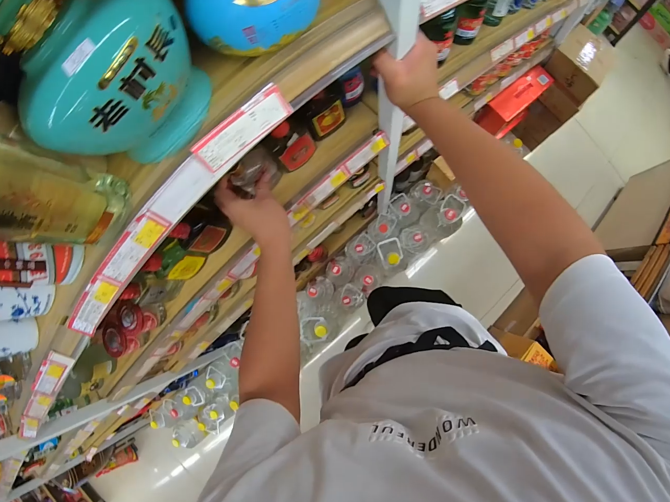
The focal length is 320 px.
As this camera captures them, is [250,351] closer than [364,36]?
No

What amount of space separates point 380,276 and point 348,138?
34.74 inches

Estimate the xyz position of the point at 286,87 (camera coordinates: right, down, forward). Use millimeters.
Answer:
(-44, -146, 258)

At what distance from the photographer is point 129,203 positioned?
25.5cm

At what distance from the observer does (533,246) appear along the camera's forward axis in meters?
0.256

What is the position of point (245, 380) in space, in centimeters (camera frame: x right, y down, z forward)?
(-13.1, 18.6, 42.7)

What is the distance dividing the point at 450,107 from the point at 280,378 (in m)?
0.416

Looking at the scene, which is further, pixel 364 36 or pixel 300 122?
pixel 300 122

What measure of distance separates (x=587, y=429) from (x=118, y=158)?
0.463m

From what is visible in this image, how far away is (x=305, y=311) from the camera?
1348mm

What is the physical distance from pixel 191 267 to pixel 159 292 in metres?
0.074

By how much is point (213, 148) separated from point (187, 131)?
2.9 centimetres

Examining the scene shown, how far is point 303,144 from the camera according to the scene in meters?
0.488

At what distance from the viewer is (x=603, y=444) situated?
11.7cm

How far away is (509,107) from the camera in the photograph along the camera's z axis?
911 mm

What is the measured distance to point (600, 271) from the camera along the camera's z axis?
0.189 m

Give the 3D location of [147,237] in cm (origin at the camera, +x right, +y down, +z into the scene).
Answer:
(-18.1, -1.5, 27.2)

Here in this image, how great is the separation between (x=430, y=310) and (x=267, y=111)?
1.417 ft

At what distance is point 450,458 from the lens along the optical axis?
0.192 meters

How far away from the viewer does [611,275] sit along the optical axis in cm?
18.1

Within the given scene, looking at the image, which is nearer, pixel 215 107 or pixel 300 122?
pixel 215 107
